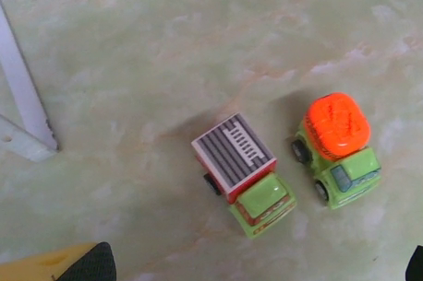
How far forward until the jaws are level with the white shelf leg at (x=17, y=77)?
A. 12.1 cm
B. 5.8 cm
A
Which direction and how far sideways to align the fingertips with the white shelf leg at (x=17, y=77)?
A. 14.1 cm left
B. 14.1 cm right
A
